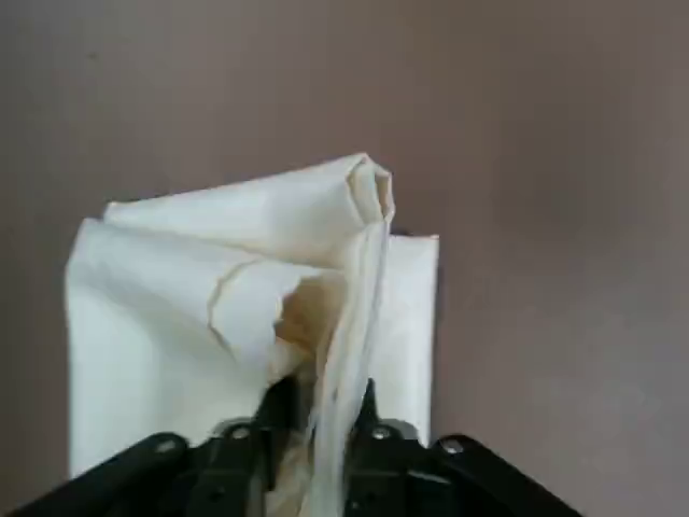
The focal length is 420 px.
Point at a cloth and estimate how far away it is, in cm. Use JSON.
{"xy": [207, 293], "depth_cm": 15.1}
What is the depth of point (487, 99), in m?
0.257
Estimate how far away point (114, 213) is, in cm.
18.4
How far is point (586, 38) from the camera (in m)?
0.268
